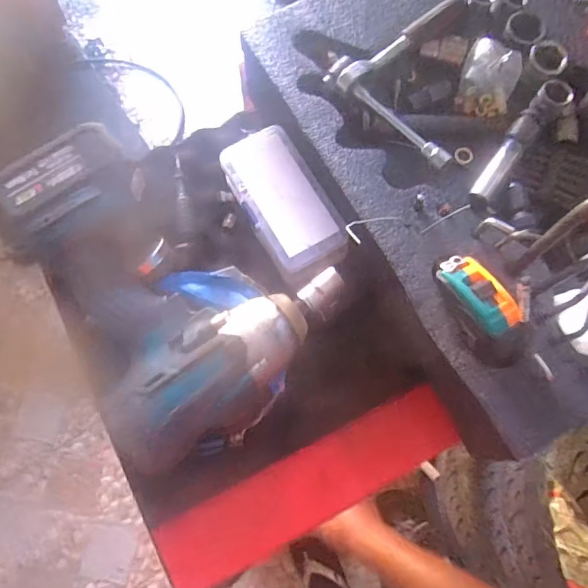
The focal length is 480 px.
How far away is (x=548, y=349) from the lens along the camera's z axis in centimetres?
35.2

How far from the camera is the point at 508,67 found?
41.2 centimetres

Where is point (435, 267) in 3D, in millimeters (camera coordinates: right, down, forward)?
(105, -19, 359)

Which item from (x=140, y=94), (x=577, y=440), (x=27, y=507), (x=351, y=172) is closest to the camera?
(x=351, y=172)

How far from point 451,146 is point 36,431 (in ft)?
4.07

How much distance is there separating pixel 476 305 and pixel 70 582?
1.30m

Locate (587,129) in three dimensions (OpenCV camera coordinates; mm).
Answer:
(249, -140, 415)

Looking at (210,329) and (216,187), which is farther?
(216,187)

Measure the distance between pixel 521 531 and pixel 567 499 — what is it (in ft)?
0.59

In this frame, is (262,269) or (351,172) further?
(262,269)

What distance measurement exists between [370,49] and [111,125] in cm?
134.3

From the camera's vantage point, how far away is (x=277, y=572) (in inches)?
46.79

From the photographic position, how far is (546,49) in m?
0.41

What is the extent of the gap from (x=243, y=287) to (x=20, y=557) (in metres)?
1.19

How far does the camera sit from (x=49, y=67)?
1.58 m

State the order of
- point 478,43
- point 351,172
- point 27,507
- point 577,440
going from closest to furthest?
point 351,172 < point 478,43 < point 577,440 < point 27,507

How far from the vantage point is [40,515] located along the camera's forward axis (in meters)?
1.20

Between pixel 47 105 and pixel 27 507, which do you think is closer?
pixel 27 507

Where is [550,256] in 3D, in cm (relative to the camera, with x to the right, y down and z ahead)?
(22.4, -3.2, 42.6)

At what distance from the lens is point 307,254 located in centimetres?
40.9

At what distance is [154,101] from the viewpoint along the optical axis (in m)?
1.60

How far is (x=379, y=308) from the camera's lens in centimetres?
41.8

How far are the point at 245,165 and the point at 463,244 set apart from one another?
198mm
